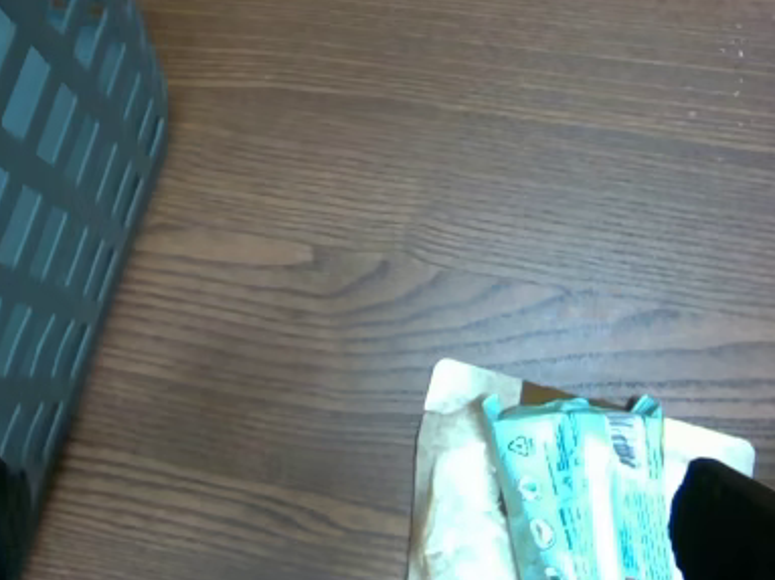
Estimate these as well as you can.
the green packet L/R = right
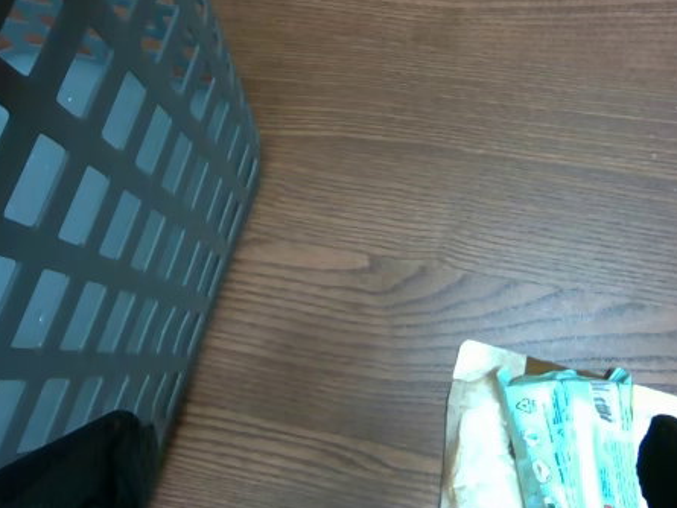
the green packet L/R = right
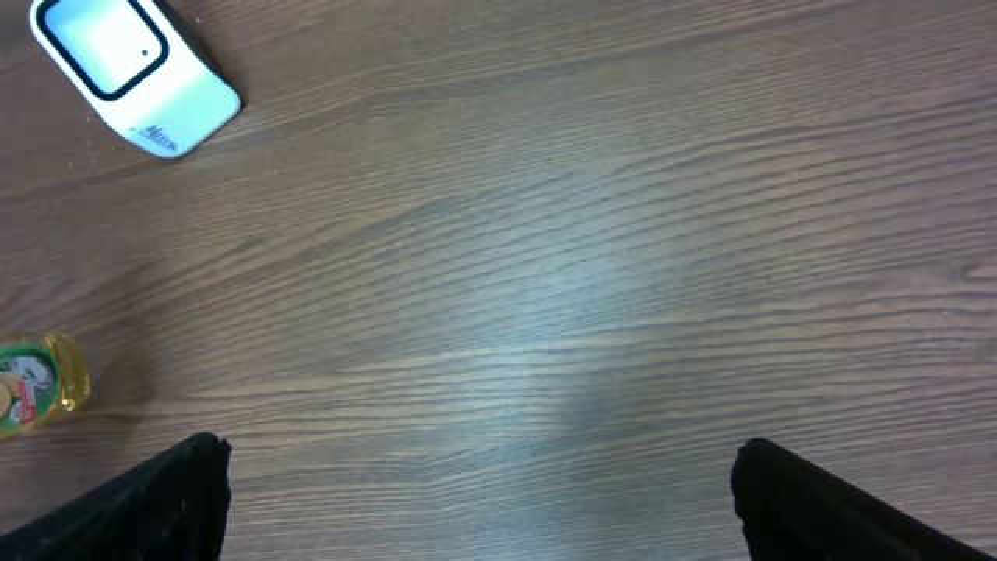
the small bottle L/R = left
